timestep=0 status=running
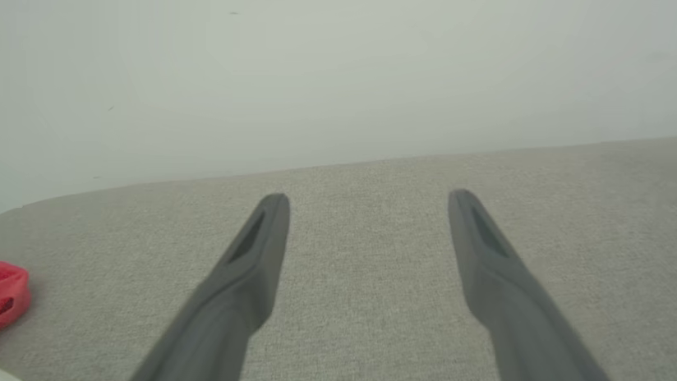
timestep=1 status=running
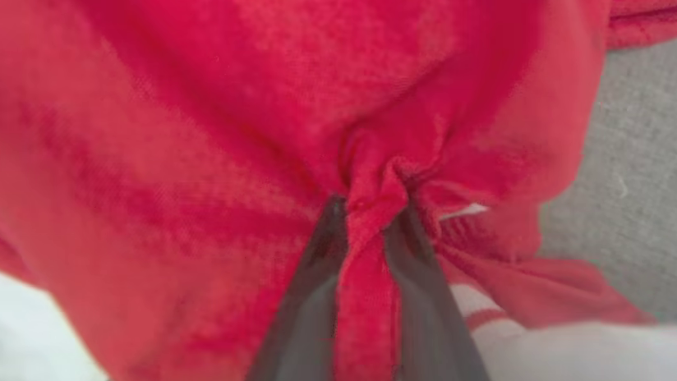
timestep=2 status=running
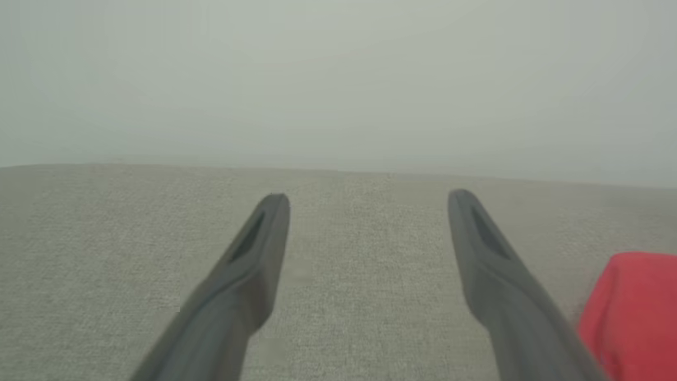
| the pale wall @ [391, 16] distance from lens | 52.1 cm |
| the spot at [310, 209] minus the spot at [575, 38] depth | -15.3 cm |
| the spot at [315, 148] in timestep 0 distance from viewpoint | 66.2 cm |
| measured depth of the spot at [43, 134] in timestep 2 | 62.4 cm |
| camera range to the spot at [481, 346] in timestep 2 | 23.9 cm |
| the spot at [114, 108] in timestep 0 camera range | 63.4 cm |
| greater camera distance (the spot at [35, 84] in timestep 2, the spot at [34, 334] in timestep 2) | The spot at [35, 84] in timestep 2 |
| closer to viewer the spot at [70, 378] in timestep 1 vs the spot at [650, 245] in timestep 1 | The spot at [650, 245] in timestep 1 |
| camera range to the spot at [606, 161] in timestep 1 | 11.3 cm |
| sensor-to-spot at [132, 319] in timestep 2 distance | 25.9 cm |
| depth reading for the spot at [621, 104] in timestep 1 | 11.3 cm |
